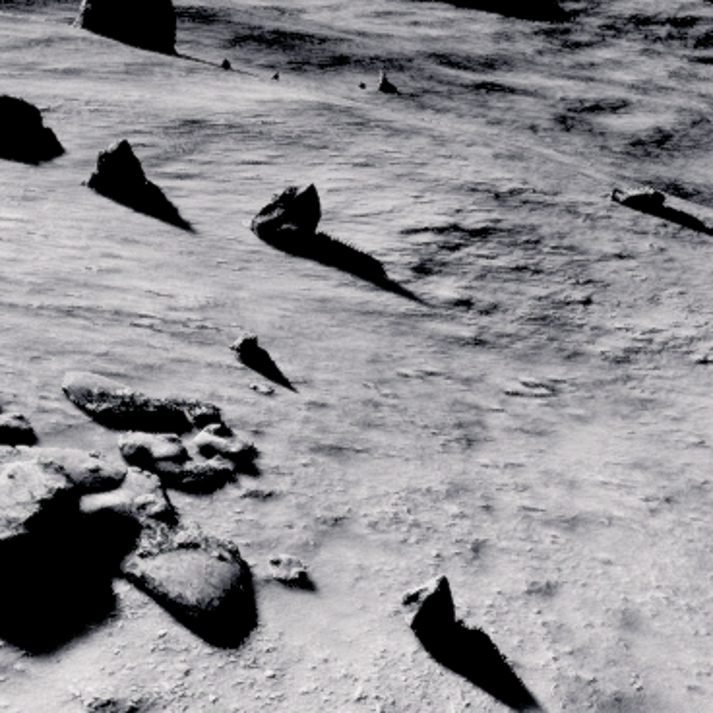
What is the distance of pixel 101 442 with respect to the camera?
28.2ft

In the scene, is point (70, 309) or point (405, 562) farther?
point (70, 309)

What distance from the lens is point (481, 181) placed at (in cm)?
4284

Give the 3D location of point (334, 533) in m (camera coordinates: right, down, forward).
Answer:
(-0.32, 2.46, 8.24)

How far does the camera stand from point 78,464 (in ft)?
23.6

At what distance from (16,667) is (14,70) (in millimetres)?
63929

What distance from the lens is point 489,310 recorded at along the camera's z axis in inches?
923

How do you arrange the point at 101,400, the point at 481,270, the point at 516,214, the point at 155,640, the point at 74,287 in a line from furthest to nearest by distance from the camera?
the point at 516,214 → the point at 481,270 → the point at 74,287 → the point at 101,400 → the point at 155,640

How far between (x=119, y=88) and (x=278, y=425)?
2071 inches

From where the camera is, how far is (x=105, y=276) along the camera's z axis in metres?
16.9

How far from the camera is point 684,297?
29.2 m

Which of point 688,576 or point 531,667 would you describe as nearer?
point 531,667

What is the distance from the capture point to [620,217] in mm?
41254

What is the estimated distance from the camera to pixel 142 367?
11757mm

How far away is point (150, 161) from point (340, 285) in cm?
1915

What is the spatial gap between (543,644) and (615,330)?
742 inches

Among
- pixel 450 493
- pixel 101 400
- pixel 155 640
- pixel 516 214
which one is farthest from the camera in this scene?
pixel 516 214

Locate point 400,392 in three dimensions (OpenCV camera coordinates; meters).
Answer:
(0.98, 0.93, 14.79)

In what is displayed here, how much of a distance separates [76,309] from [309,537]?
8.93 m

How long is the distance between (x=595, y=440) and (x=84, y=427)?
11.5 metres

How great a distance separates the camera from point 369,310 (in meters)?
20.3

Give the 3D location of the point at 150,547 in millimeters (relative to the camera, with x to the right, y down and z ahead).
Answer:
(-2263, 2087, 6366)
